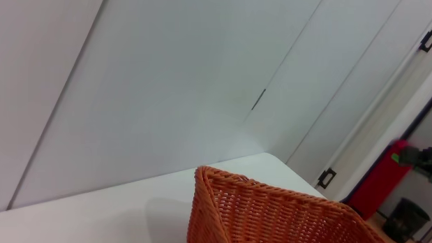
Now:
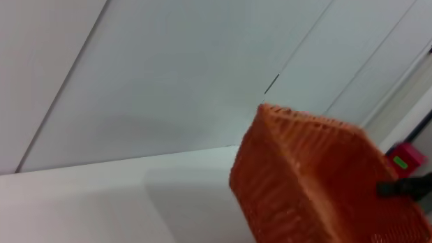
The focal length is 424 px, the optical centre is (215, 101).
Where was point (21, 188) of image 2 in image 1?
[15, 223]
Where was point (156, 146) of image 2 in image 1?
[148, 168]
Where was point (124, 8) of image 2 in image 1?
[105, 41]
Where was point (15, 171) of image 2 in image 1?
[7, 207]
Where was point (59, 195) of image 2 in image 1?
[53, 227]
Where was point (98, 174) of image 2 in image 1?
[91, 202]
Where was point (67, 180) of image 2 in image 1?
[60, 210]
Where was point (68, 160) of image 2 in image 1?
[61, 190]
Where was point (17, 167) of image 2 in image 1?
[9, 202]
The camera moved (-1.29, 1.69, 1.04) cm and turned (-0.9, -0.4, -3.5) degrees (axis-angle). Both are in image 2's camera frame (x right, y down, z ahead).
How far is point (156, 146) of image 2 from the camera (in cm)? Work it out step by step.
Match in image 1: (148, 168)
Lens distortion: small
Corrected for the turn = (148, 168) rotated by (0.9, 0.4, 3.5) degrees = (147, 157)
Disparity in y = 157 − 146 = 11 px
Pixels from centre = 157 − 101 = 56 px
Depth = (focal length × move down − pixels from centre × move ahead) / disparity = (424 × 1.69 − 56 × 1.04) / 11 = (716.56 − 58.24) / 11 = 658.32 / 11 = 59.8 cm
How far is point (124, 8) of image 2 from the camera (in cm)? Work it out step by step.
Match in image 1: (105, 41)
Lens distortion: small
Corrected for the turn = (105, 41) rotated by (0.9, 0.4, 3.5) degrees = (112, 28)
Disparity in y = 28 − 8 = 20 px
Pixels from centre = 28 − 101 = -73 px
Depth = (focal length × move down − pixels from centre × move ahead) / disparity = (424 × 1.69 − (-73) × 1.04) / 20 = (716.56 − (-75.92)) / 20 = 792.48 / 20 = 39.6 cm
